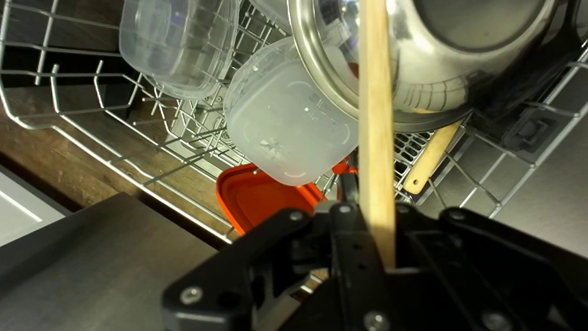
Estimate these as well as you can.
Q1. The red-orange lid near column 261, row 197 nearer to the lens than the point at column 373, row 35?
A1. No.

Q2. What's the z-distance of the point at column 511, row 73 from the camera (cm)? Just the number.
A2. 31.7

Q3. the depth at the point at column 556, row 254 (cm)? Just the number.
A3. 10.1

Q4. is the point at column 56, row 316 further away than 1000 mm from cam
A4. No.

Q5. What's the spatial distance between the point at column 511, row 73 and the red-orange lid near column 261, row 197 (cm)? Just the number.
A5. 31.5

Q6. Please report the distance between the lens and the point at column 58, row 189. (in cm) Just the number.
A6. 128.0

